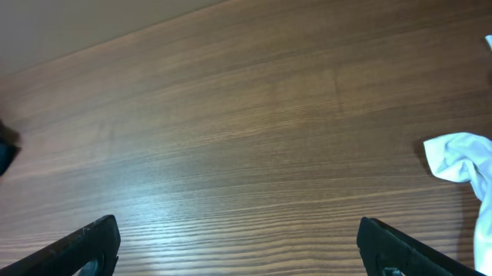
Q: Do we move right or left to line up with the white cloth seen at (458, 152)?
A: For the white cloth seen at (458, 152), it's right.
Q: What's the remaining forward stroke to the white cloth seen at (458, 152)?
A: Something like 19.6 centimetres.
